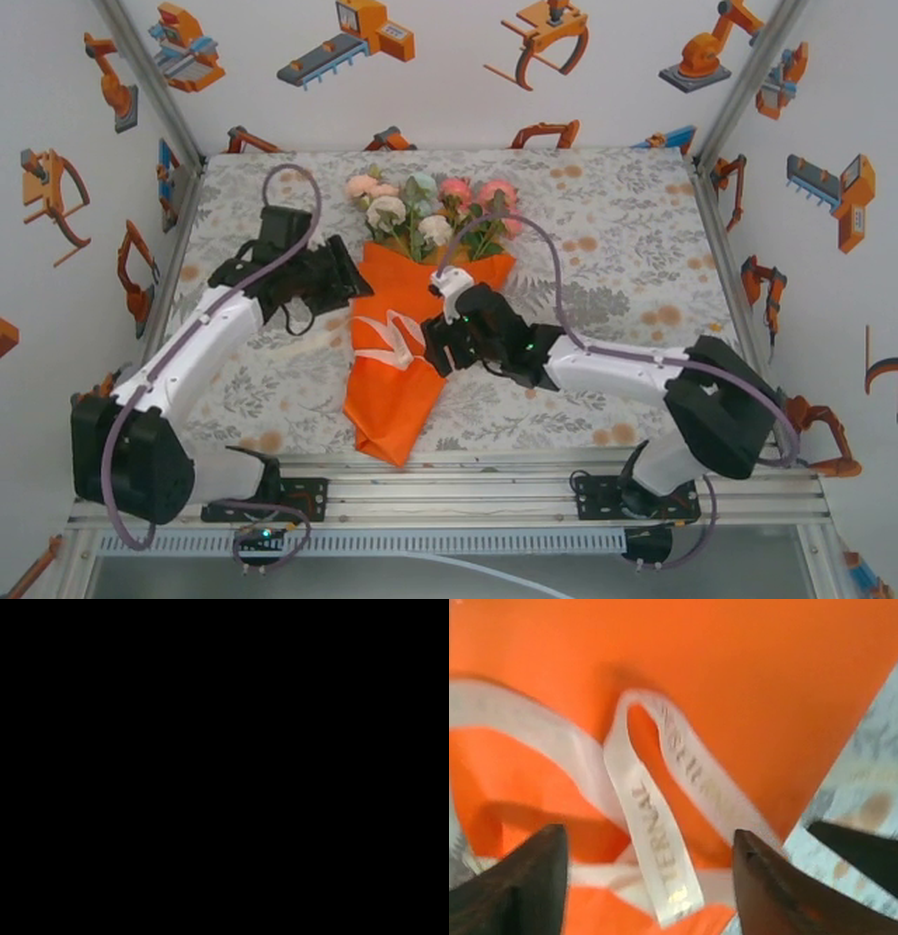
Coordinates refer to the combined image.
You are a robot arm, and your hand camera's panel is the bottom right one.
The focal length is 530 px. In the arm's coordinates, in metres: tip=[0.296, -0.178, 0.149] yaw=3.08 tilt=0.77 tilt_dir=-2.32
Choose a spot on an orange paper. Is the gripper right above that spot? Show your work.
Orange paper: pixel (691, 622)
Spot straight below the gripper: (521, 749)
Gap right in the image ≈ 0.089 m
Gap up in the image ≈ 0.054 m
Image right, in the arm's axes = (cos(yaw), sin(yaw)) = (cos(3.08), sin(3.08)) = (-0.998, 0.062)
Image up, in the arm's axes = (-sin(yaw), cos(yaw)) = (-0.062, -0.998)
Move = gap right * image right + gap up * image up = 0.089 * (-0.998, 0.062) + 0.054 * (-0.062, -0.998) = (-0.092, -0.048) m
Goal = tip + move = (0.296, -0.178) + (-0.092, -0.048) = (0.204, -0.226) m
Length of the move = sqrt((-0.092)^2 + (-0.048)^2) = 0.104 m
Lined up (within 0.02 m)? 0.104 >= 0.02, so no
